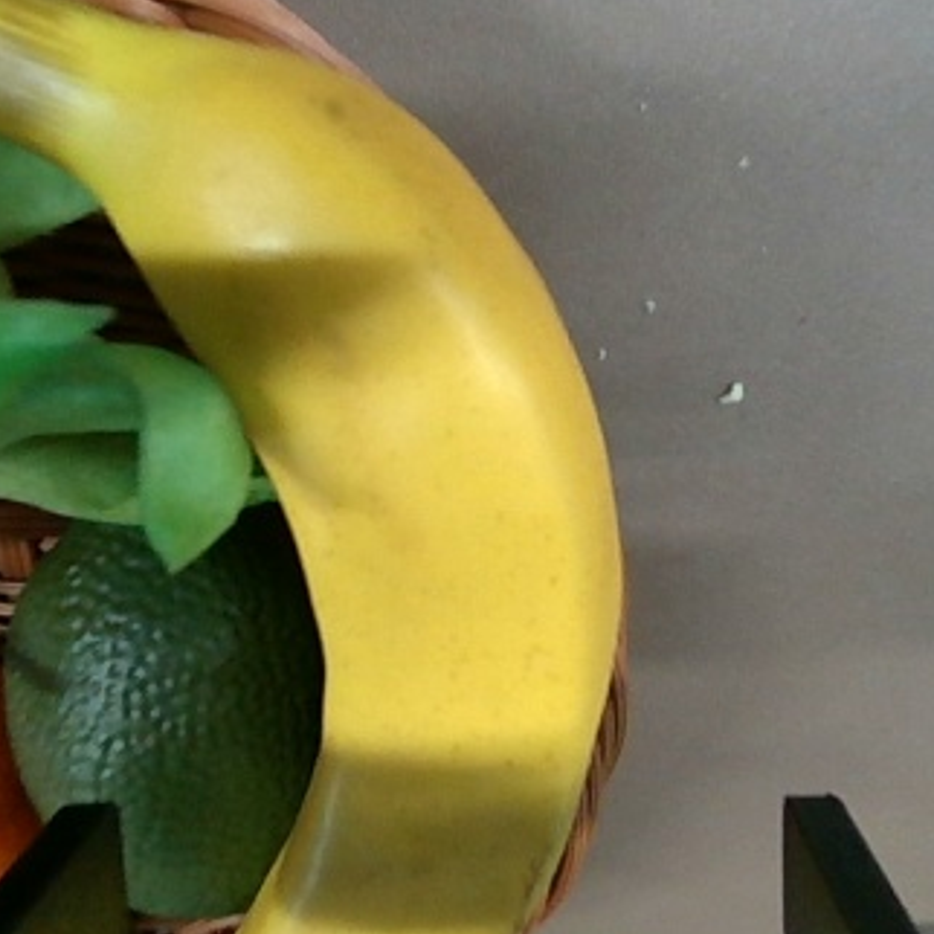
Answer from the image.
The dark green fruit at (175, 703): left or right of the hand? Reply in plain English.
Left, judging by the image.
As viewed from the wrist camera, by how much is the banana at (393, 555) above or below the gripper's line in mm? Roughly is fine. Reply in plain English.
48 millimetres up in the tool frame.
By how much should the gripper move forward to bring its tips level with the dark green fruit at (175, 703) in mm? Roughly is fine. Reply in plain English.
I'd say 13 millimetres.
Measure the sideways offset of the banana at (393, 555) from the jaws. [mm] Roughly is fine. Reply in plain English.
Just about 5 millimetres to the left.
